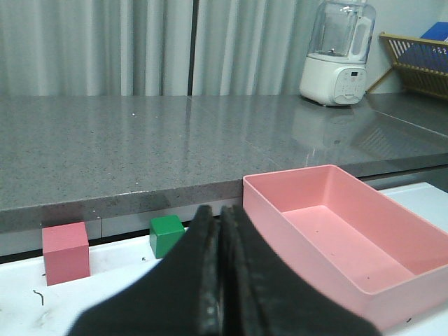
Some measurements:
1. If the white blender were slid straight toward the pink-red cube @ (64,241), would it move right or left across the image?
left
2. If this photo were rotated a quarter turn counterclockwise, would the pink-red cube @ (64,241) end up above or below the white blender?
below
3. With pixel rows counted downward from the top edge, which has the larger row number, the pink-red cube @ (64,241) or the white blender?
the pink-red cube
4. Suppose a cable pulls the pink-red cube @ (64,241) and the white blender toward the lens at the same speed. Does the pink-red cube @ (64,241) arrive first?
yes
